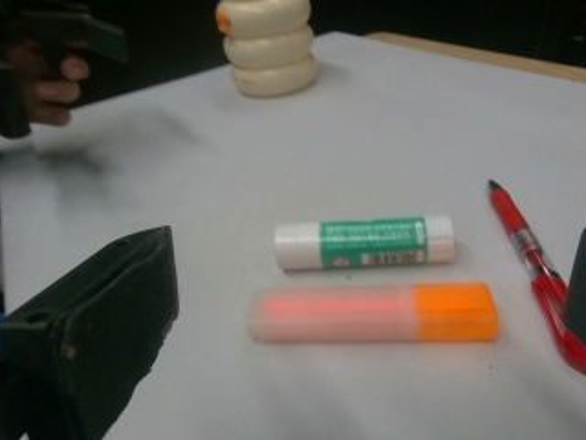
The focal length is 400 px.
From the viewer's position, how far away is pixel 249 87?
1.487 ft

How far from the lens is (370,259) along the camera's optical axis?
211mm

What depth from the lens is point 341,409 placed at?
16.3cm

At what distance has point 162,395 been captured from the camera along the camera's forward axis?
0.602 ft

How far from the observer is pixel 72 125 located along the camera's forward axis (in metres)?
0.48

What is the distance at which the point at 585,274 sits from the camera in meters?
0.07

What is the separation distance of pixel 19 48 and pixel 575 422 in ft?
1.51

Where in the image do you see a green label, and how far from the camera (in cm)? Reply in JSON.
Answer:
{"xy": [363, 242], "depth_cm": 20.8}

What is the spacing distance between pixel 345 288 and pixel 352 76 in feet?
1.16

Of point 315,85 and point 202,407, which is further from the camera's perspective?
point 315,85

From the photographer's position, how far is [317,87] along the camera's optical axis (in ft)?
1.52

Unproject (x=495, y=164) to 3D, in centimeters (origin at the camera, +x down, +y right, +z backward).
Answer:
(-4.1, 14.9, -28.1)

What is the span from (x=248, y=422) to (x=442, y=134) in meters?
0.27

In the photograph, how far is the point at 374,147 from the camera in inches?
12.96

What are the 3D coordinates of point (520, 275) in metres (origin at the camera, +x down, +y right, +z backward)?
(0.029, 0.119, -0.198)

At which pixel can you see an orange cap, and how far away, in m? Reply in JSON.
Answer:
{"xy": [458, 312], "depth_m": 0.169}

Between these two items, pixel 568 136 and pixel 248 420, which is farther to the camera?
pixel 568 136

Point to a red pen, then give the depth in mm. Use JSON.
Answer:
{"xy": [548, 285], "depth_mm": 179}

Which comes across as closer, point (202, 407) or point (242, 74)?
point (202, 407)

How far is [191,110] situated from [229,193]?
197 mm
